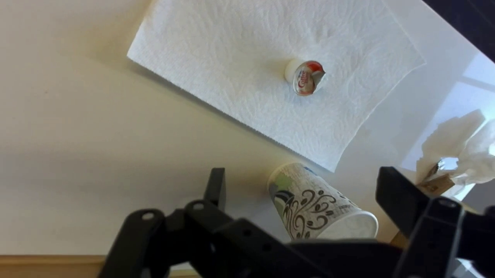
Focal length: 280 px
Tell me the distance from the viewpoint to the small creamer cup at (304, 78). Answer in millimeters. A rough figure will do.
271

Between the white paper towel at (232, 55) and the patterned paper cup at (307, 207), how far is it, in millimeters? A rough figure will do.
166

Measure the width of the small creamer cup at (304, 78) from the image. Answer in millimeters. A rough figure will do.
39

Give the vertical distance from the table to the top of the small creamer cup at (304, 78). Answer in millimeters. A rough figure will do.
29

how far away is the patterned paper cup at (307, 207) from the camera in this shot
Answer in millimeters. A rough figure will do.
288

